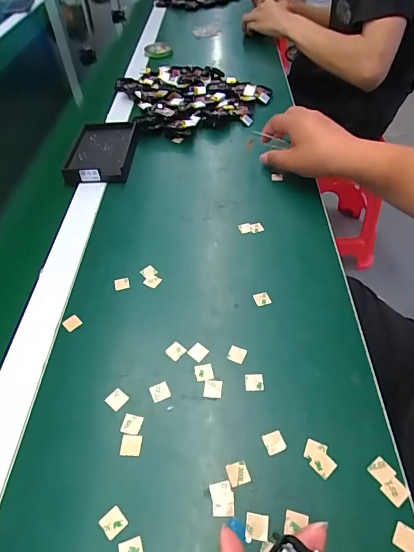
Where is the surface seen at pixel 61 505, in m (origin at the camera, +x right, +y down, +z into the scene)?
(-0.106, 0.167, 0.277)

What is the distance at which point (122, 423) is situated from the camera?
0.314 metres

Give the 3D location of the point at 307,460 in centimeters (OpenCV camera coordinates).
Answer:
(7.7, 14.2, 29.2)

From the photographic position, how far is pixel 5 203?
1.423 metres

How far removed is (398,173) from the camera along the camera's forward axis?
0.428 m

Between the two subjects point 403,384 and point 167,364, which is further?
point 403,384

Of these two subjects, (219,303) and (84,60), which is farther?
(84,60)

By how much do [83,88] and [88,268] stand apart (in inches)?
64.43

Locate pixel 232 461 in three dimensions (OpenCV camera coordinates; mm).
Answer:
(20, 143, 292)

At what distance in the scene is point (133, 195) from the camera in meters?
0.531

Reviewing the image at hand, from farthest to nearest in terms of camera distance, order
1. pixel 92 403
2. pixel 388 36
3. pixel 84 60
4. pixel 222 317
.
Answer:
pixel 84 60 > pixel 388 36 > pixel 222 317 > pixel 92 403

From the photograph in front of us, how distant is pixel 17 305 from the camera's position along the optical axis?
1307 millimetres

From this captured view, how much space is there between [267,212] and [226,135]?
0.693 ft

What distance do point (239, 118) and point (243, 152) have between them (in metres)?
0.101

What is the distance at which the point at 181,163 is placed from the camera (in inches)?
22.65

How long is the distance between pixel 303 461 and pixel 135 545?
0.439ft

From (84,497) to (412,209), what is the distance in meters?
0.441

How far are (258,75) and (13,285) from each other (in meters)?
1.038

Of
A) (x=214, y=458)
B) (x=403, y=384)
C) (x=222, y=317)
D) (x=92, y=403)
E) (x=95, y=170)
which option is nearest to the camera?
(x=214, y=458)

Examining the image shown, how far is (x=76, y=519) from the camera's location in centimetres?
27.1

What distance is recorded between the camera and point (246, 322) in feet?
1.238

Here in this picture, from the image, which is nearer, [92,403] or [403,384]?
[92,403]

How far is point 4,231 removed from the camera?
4.633 feet
